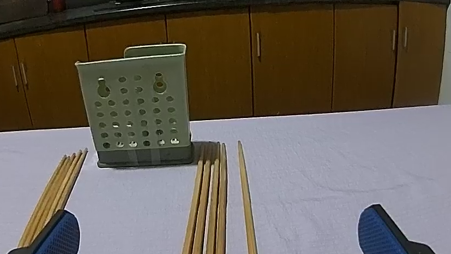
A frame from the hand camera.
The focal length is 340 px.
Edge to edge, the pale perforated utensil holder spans 13 centimeters.
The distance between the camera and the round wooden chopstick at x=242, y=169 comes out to 42 centimeters.
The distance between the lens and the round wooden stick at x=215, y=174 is 40 centimeters.
